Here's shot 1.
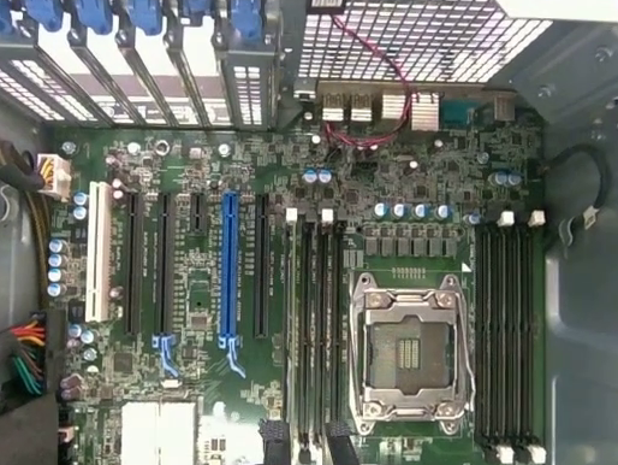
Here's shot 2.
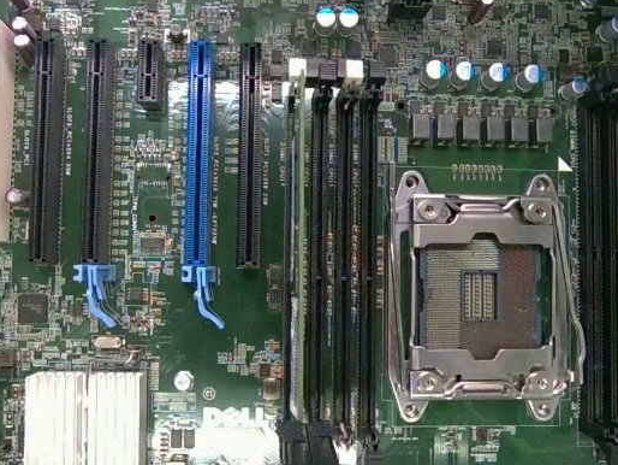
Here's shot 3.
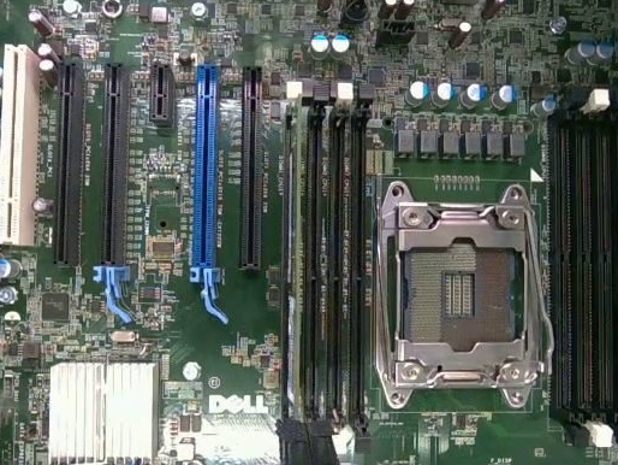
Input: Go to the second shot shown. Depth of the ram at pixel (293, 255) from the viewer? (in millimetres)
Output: 191 millimeters
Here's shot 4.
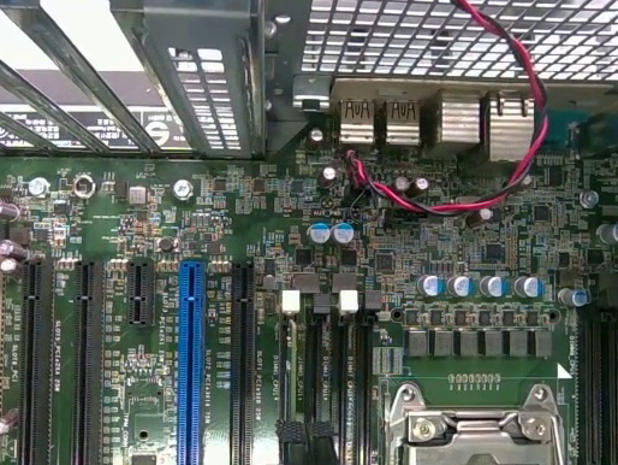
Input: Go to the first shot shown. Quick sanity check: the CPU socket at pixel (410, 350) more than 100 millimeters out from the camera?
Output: yep
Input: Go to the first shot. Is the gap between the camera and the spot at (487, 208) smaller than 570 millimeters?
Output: yep
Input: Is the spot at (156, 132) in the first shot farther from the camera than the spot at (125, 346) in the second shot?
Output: yep
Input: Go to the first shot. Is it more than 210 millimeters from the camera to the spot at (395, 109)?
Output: yep
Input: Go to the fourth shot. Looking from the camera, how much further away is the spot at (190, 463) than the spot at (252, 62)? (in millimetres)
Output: 66 millimeters
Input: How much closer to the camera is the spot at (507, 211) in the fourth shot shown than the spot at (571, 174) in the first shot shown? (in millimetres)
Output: 92 millimeters
